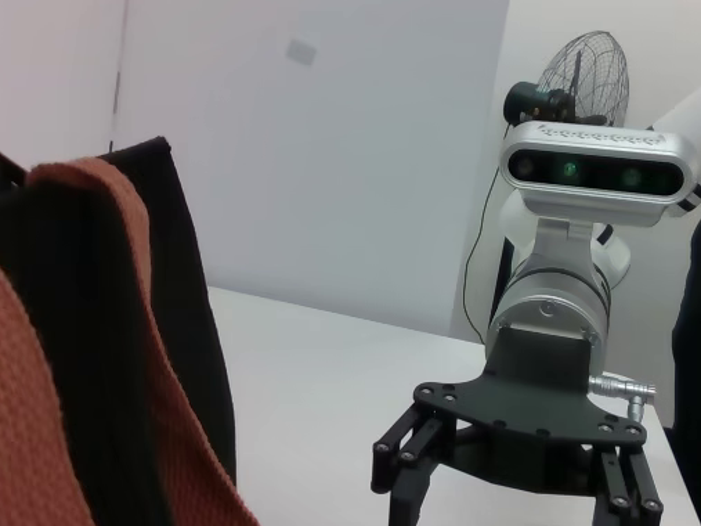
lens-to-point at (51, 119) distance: 84.0 cm.
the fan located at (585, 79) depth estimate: 202.9 cm.
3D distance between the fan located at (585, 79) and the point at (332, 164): 133.8 cm.
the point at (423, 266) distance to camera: 86.5 cm.
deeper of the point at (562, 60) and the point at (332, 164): The point at (562, 60).
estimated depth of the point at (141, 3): 90.4 cm.
